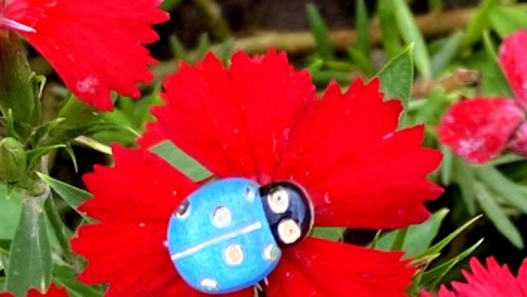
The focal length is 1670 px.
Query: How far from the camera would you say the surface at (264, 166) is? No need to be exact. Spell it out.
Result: seven inches
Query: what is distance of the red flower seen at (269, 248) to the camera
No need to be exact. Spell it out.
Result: seven inches
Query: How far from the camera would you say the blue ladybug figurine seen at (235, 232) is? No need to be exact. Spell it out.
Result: seven inches
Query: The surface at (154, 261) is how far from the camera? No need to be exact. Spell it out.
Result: seven inches
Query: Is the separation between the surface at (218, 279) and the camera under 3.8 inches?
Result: no
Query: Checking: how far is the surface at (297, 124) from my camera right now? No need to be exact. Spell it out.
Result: seven inches
